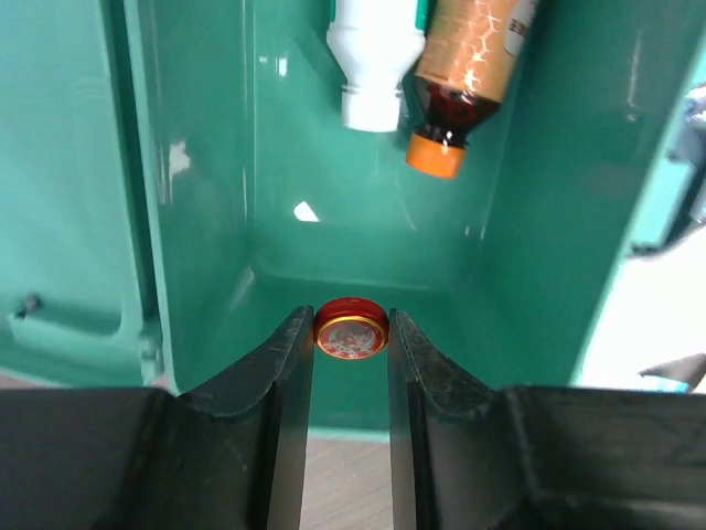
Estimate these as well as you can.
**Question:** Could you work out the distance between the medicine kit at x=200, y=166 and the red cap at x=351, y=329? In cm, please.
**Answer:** Best guess: 9.4 centimetres.

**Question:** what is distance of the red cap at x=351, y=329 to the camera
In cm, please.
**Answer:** 13.9 centimetres.

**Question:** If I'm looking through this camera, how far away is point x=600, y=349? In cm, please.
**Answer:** Close to 30.8 centimetres.

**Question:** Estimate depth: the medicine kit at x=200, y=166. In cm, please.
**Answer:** 17.5 centimetres from the camera.

